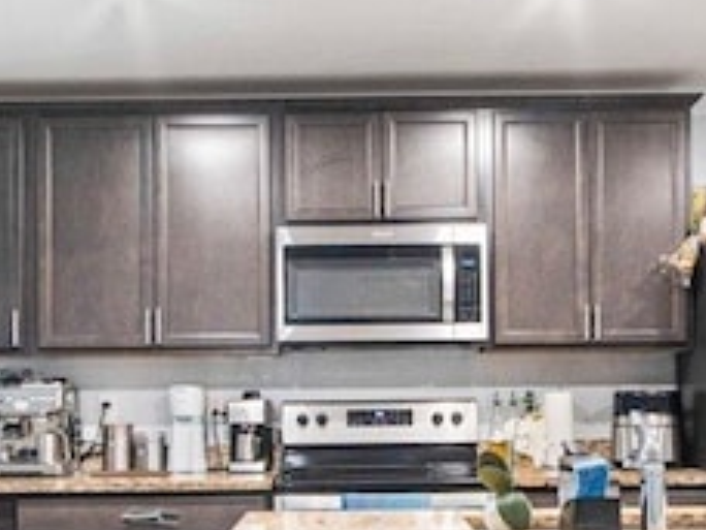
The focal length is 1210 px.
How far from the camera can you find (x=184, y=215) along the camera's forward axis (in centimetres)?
456

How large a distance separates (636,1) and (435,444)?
170cm

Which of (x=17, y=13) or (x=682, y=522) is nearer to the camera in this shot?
(x=682, y=522)

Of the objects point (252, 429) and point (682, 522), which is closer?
point (682, 522)

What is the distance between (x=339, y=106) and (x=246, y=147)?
373mm

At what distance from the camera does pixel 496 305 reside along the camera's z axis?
4449 mm

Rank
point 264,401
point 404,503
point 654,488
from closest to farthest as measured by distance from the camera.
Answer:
1. point 654,488
2. point 404,503
3. point 264,401

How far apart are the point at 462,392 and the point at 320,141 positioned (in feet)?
3.67

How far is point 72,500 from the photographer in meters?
4.16

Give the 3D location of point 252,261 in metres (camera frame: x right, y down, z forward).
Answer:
(-0.36, 0.00, 4.53)

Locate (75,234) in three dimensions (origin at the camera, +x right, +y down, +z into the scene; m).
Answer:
(-1.01, -0.10, 4.60)

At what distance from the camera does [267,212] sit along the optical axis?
4534 millimetres

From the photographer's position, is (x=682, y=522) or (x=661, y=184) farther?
(x=661, y=184)

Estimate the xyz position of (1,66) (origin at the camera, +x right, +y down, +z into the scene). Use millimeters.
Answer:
(-1206, -670, 4451)

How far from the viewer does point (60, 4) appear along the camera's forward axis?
12.5ft

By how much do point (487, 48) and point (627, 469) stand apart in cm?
155

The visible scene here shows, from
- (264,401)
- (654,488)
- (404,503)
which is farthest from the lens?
(264,401)

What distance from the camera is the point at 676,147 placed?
4.45 m

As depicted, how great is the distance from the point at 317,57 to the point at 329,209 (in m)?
0.55

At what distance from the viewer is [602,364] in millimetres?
4730

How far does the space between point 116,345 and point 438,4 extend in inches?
69.0

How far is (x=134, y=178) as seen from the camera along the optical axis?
15.1 feet

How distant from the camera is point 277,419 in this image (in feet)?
15.6
